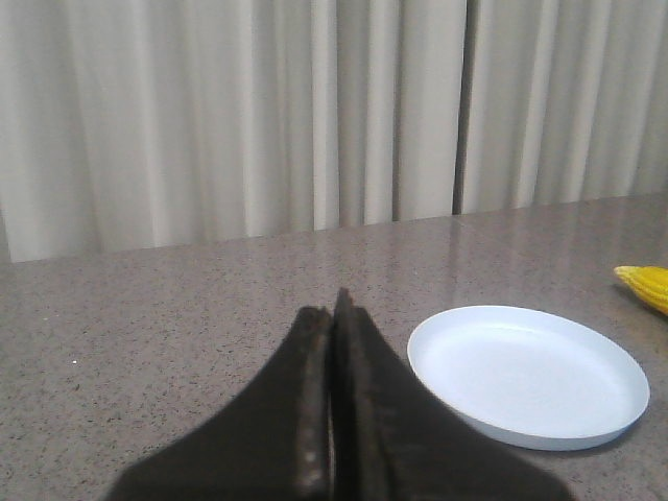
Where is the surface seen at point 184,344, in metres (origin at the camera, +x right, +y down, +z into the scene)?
(-0.143, 0.111, 0.487)

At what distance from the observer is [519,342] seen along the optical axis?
47.6cm

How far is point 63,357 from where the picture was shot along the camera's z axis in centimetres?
47.0

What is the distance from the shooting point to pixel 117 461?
348 millimetres

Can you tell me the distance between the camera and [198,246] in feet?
2.413

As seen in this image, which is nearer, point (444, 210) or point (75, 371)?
point (75, 371)

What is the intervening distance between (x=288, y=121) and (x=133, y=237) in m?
0.280

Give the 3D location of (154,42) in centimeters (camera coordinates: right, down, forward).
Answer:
(-23.1, -23.8, 66.3)

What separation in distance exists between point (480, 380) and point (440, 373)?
0.032m

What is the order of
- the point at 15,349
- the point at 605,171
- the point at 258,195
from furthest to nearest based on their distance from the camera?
1. the point at 605,171
2. the point at 258,195
3. the point at 15,349

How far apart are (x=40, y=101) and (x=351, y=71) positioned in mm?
417

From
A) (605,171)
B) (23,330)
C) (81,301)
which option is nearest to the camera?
(23,330)

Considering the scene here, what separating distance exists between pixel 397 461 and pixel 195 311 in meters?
0.519

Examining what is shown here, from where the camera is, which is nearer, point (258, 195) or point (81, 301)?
point (81, 301)

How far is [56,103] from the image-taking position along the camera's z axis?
0.661 meters

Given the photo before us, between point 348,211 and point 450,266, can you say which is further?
point 348,211

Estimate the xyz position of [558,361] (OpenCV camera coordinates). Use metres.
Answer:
(0.195, 0.117, 0.449)

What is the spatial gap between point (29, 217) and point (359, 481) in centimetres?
72.6

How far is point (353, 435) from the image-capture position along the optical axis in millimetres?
77

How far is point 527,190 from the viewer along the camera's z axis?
2.988 feet

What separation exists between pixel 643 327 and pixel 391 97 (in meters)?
0.459

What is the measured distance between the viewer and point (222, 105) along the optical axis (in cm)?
72.2

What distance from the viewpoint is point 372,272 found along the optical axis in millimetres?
641
